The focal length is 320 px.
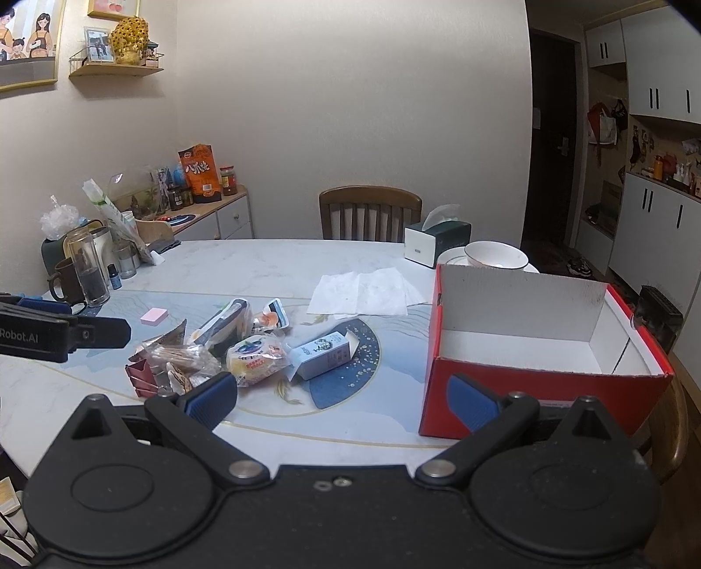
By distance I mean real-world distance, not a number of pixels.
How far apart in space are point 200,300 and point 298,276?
207mm

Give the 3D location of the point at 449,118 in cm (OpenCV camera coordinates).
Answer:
(44.6, -75.7, 117.1)

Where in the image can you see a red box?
(539,390)

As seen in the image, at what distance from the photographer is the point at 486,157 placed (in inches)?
48.10

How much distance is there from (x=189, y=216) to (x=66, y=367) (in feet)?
2.662

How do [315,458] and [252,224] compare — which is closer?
[315,458]

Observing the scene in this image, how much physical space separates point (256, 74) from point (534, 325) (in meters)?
1.456

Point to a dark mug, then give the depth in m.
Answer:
(66,280), 0.585 m

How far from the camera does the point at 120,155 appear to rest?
38.99 inches

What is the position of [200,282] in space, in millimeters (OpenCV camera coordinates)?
(-315, -36, 673)

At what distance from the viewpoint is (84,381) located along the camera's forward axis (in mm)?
389

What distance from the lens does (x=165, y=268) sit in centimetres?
76.7

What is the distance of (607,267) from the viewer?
2057 mm

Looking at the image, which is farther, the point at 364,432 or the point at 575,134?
the point at 575,134

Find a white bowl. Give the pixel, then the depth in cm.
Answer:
(495, 256), 55.1 cm

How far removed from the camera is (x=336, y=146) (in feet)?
4.309

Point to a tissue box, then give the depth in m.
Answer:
(436, 245), 0.656 m

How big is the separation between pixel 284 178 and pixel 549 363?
133.5 cm

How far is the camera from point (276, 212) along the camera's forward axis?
151.0 centimetres

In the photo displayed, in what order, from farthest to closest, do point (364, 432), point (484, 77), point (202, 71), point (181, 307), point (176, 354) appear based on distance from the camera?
point (202, 71)
point (484, 77)
point (181, 307)
point (176, 354)
point (364, 432)

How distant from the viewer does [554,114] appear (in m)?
2.195
